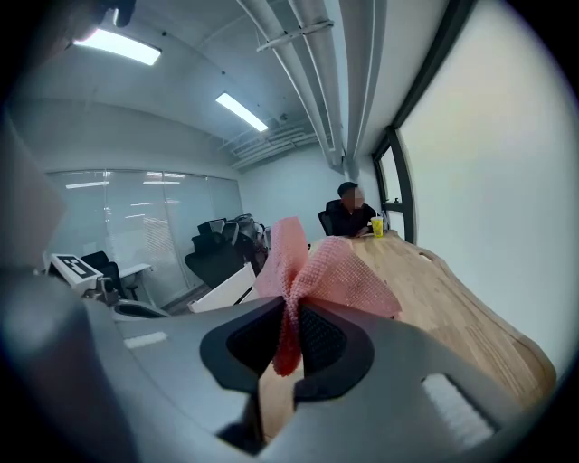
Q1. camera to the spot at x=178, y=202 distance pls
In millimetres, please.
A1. Roughly 2217 millimetres from the viewpoint.

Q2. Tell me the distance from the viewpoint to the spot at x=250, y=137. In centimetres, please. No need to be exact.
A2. Looks like 305 centimetres.

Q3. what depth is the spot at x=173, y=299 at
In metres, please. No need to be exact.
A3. Roughly 1.79 metres.

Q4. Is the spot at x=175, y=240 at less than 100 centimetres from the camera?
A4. Nope

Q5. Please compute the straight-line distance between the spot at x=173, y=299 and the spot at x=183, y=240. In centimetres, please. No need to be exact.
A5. Straight line: 113 centimetres.

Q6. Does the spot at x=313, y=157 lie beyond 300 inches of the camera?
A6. Nope

